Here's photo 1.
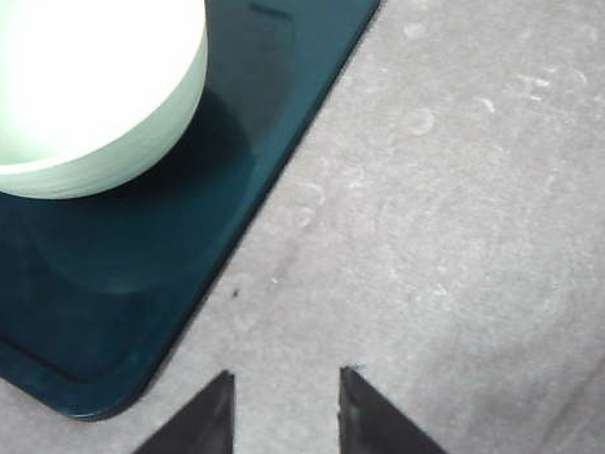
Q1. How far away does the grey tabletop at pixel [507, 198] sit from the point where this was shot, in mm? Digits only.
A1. 251

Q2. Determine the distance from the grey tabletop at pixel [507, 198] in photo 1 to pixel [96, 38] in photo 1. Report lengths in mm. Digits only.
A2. 209

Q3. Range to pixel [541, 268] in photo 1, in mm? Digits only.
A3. 235

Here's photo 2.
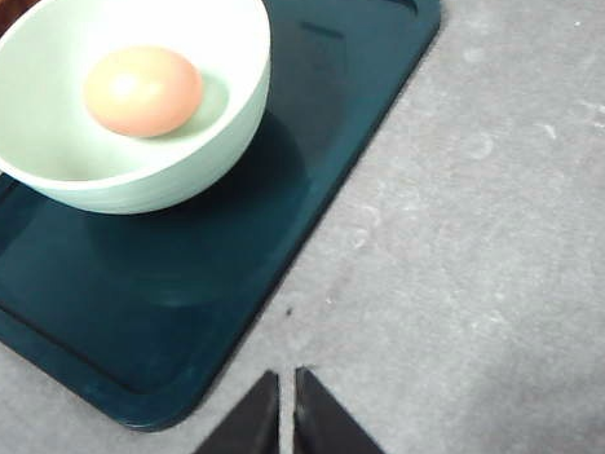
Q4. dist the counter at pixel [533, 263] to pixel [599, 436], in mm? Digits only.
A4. 69

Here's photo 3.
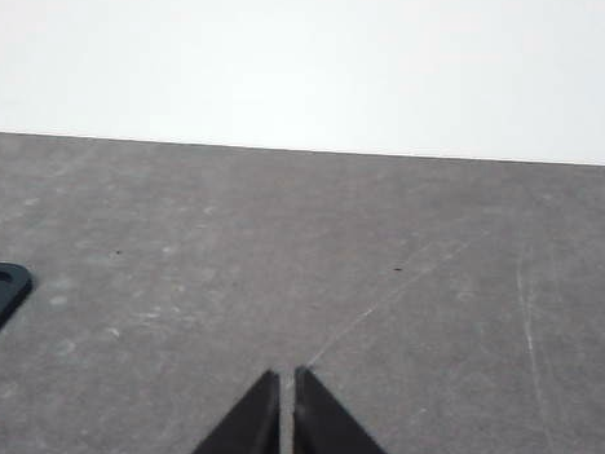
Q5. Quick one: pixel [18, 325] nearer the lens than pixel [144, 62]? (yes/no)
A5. Yes

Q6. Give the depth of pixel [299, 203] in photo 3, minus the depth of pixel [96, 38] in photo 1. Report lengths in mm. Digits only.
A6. 286

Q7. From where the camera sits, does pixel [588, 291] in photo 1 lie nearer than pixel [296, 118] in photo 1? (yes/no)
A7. Yes

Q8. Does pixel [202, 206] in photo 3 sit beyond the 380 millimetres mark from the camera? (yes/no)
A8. Yes

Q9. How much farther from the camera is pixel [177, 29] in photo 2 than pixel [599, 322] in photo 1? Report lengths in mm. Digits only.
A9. 73

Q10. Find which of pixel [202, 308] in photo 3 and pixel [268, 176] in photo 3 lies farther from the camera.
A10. pixel [268, 176] in photo 3

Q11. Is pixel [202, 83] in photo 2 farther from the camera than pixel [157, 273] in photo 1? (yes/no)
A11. Yes

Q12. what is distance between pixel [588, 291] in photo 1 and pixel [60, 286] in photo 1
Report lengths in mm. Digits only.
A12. 216

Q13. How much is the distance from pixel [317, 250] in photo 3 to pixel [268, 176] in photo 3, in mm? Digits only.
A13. 175

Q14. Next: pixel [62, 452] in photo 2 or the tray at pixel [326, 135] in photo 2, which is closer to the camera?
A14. pixel [62, 452] in photo 2

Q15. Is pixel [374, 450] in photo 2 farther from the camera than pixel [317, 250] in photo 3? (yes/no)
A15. No

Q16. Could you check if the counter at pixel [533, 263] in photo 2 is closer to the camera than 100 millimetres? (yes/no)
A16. No

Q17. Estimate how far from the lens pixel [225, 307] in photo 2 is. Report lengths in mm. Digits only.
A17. 246

